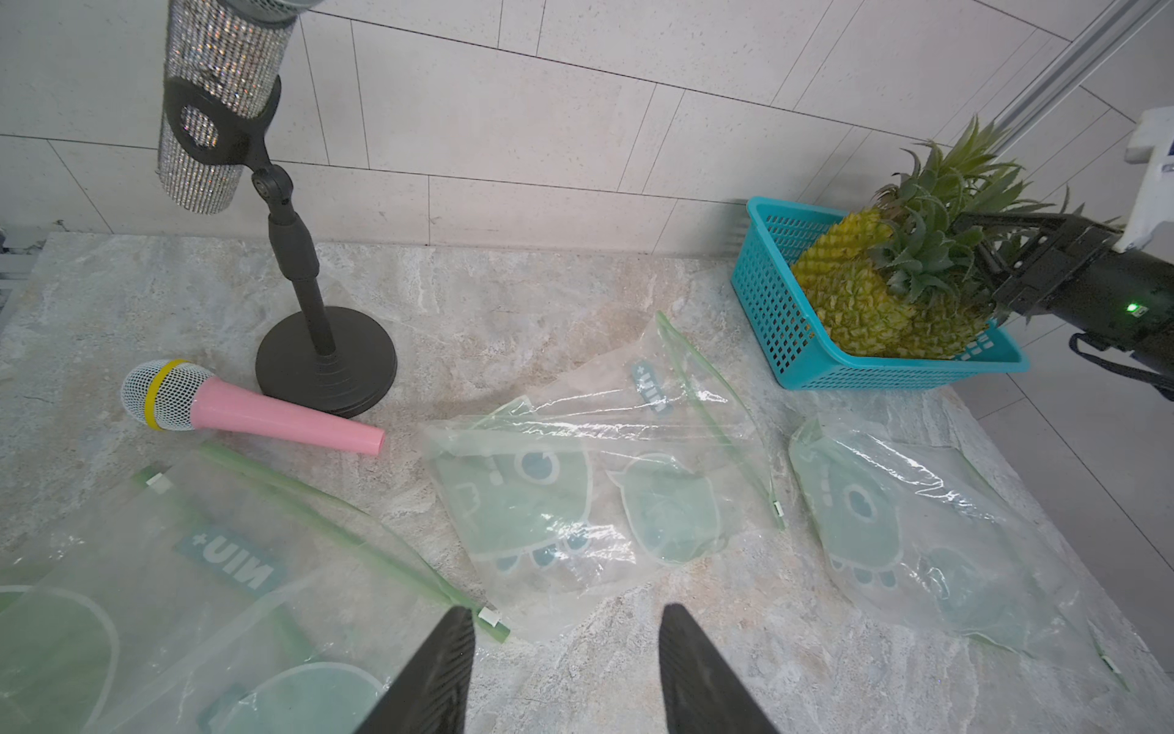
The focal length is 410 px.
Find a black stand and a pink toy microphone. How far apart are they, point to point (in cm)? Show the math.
Black stand: at (328, 350), depth ≈ 35.5 cm
Pink toy microphone: at (177, 399), depth ≈ 28.9 cm
Gap in the image plane ≈ 7.6 cm
Depth gap = 35.5 - 28.9 = 6.6 cm
Distance = sqrt(gap in the image plane^2 + depth gap^2) = sqrt(7.6^2 + 6.6^2) = 10.1 cm
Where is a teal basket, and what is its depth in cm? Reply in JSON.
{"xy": [809, 363], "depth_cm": 47.1}
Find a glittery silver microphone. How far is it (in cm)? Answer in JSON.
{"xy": [226, 37], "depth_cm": 17.2}
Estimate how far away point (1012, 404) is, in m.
0.61
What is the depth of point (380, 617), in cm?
29.0
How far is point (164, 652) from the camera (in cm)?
25.1
